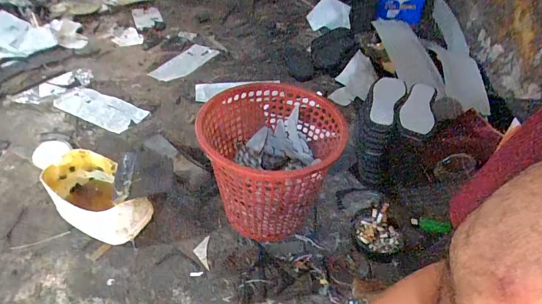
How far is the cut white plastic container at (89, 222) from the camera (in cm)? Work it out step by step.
Opposite edges: (40, 178), (151, 218)
Actual size ≈ 24.4 cm
Size in pixels = √((151 - 40)² + (218 - 178)²) = 118 px
Focal length ≈ 340 px
Distance = focal length × actual size / size in pixels = 340 × 24.4 / 118 = 70.3 cm
